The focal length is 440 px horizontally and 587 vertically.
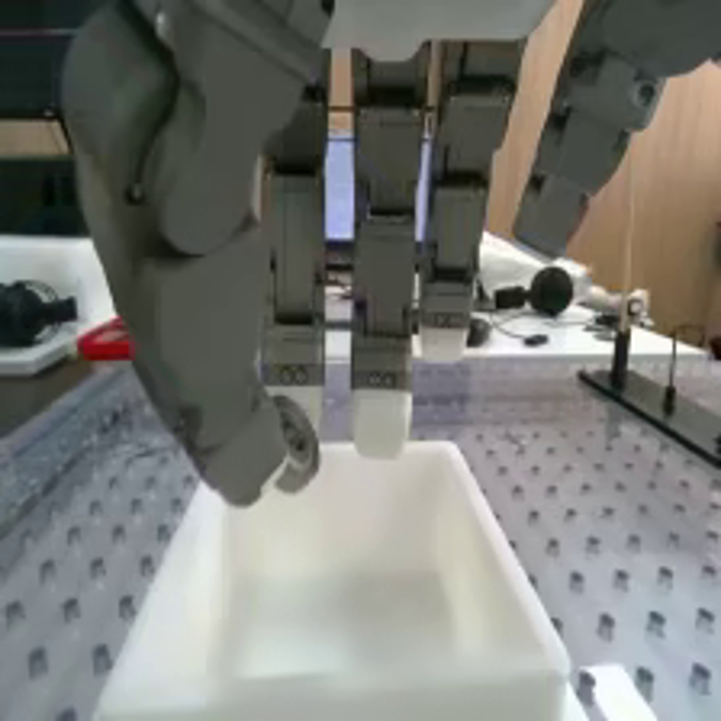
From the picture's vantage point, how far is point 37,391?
685mm

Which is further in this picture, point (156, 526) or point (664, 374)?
point (664, 374)

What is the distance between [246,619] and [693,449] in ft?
1.150

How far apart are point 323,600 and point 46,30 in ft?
4.497

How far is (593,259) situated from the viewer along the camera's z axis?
9.442ft

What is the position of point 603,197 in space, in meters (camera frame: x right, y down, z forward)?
(1.536, -0.783, 2.822)

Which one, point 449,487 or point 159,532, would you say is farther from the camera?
point 159,532

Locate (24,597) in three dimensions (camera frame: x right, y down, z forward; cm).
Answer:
(-15.9, 8.4, 20.5)

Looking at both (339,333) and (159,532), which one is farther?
(339,333)

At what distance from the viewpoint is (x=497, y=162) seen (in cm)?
272.0

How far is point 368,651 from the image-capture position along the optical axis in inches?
7.07

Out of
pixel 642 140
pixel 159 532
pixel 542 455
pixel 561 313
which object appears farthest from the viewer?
pixel 642 140

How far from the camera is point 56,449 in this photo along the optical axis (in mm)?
329

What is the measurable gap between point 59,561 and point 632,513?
329 millimetres

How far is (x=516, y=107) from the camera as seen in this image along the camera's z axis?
268.3 centimetres

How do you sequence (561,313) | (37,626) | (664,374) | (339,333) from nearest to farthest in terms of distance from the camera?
(37,626), (664,374), (339,333), (561,313)

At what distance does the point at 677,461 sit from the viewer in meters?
0.335

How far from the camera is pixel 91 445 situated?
13.18 inches

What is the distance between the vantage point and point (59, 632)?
0.189 m

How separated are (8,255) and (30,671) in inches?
39.95

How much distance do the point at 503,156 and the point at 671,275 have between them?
1.341 m

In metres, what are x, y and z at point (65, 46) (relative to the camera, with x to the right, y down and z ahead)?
(-0.745, -0.587, 1.090)

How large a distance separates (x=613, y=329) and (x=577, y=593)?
961 mm
